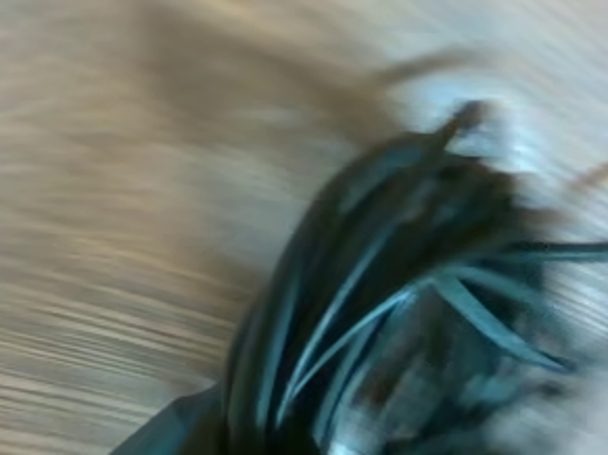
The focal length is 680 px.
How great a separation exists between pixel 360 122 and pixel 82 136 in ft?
0.180

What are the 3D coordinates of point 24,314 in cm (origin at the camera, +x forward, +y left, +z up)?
(12.7, 5.4, -1.7)

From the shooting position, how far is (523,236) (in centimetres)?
16.7

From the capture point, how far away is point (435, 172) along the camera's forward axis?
148 millimetres

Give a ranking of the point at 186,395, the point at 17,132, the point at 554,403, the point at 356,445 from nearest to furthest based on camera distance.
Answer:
the point at 17,132
the point at 186,395
the point at 356,445
the point at 554,403

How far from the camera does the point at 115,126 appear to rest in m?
0.119

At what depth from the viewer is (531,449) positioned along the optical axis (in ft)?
0.670

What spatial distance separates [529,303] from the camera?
0.580 feet

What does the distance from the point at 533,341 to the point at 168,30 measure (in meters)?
0.125

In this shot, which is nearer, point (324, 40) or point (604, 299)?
point (324, 40)

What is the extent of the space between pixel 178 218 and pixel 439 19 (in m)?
0.065

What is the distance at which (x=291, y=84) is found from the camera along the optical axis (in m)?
0.129

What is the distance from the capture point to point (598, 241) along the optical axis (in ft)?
0.590

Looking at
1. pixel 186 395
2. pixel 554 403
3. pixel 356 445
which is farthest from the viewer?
pixel 554 403

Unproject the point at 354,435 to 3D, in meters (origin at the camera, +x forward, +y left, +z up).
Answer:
(0.169, -0.012, -0.051)

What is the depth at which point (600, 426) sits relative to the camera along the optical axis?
215 mm

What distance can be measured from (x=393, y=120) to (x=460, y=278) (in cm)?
4.2

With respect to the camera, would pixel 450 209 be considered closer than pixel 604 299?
Yes

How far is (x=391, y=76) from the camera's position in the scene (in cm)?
13.7

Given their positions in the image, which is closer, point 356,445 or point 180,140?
point 180,140

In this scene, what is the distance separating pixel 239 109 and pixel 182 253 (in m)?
0.031

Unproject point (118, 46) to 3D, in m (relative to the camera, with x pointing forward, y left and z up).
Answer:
(0.114, 0.032, 0.031)
